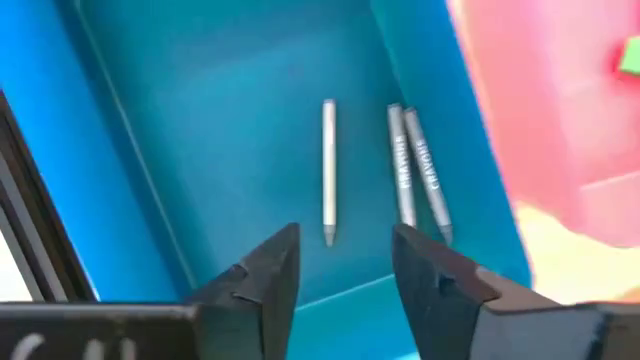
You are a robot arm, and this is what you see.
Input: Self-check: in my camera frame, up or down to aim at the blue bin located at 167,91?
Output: Up
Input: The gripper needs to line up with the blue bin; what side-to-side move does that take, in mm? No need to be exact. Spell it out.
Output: Left one hundred six millimetres
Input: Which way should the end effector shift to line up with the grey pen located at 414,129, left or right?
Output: Right
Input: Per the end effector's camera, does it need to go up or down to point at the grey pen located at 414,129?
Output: Up
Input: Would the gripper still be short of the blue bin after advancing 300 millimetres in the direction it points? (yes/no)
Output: No
